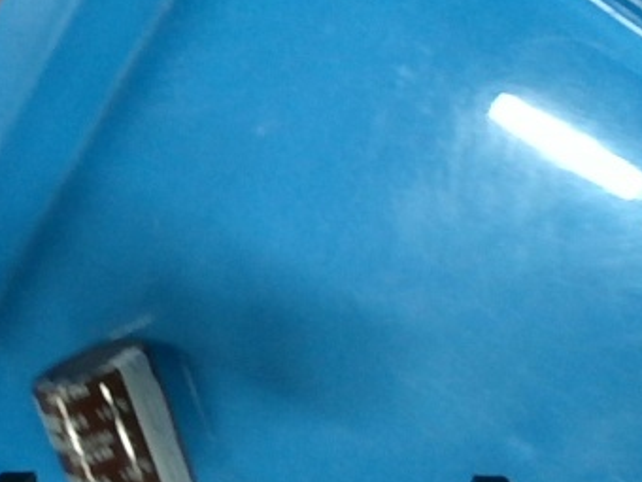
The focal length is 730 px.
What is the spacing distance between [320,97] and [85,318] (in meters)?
0.084

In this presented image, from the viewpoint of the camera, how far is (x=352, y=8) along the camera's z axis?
17.7cm

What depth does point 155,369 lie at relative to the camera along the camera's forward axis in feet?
0.597

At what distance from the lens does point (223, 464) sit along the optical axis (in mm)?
203

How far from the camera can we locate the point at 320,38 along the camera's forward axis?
178 millimetres

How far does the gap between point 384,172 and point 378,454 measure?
0.078 meters

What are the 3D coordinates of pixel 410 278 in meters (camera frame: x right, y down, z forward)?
(0.023, 0.010, 0.192)

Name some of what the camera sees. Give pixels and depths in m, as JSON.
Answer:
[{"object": "brown capacitor", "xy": [116, 448], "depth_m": 0.170}, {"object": "tray", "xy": [33, 59], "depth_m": 0.149}]

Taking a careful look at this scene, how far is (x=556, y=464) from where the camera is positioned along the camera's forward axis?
0.205 metres

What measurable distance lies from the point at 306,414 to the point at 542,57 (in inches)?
4.37

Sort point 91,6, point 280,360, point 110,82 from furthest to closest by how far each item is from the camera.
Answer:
point 280,360
point 110,82
point 91,6

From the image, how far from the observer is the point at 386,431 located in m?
0.202

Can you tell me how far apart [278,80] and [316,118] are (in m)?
0.013

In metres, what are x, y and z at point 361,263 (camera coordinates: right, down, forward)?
(0.010, 0.006, 0.191)

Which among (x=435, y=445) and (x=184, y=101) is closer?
(x=184, y=101)

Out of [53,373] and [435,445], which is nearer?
[53,373]

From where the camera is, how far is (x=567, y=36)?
0.179 metres

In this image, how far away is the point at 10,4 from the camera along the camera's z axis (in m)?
0.147
